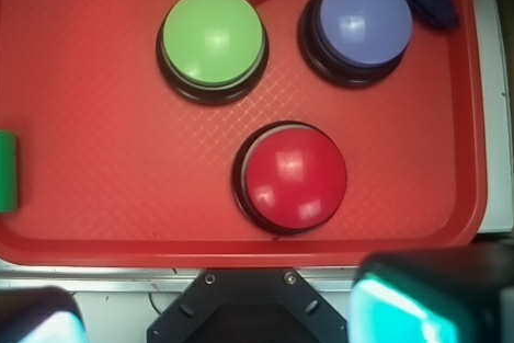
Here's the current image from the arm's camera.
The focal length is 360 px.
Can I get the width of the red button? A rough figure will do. It's about 8 centimeters across.
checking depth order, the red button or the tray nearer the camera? Going with the red button.
